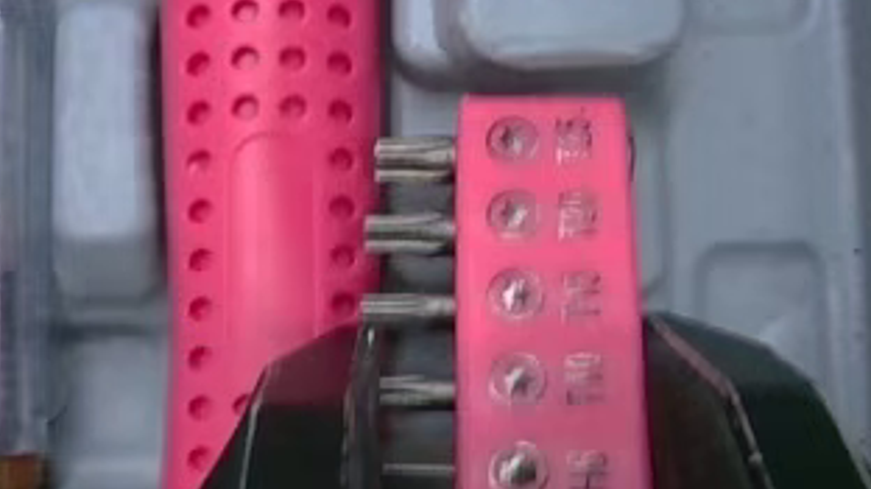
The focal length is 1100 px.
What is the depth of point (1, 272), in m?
0.104
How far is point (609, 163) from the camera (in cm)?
9.8
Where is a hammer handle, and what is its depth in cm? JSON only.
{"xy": [263, 68], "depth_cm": 9.9}
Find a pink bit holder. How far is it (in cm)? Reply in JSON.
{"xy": [545, 375], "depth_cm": 9.2}
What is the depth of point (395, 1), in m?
0.107
